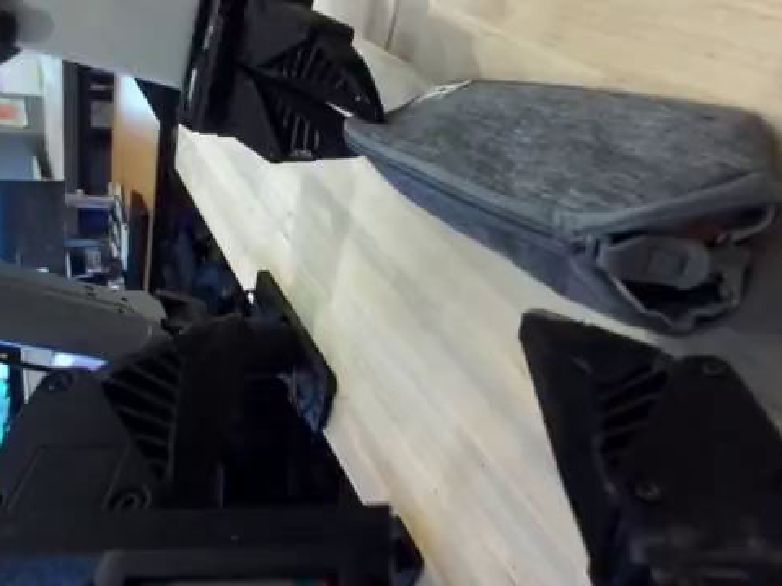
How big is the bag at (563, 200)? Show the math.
True size ≈ 17.1 cm
Opposite edges: (382, 173), (762, 230)
Apparent size = √((762 - 382)² + (230 - 173)²) = 384 px
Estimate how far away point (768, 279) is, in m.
0.234
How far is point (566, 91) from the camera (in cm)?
26.5
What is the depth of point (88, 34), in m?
0.335
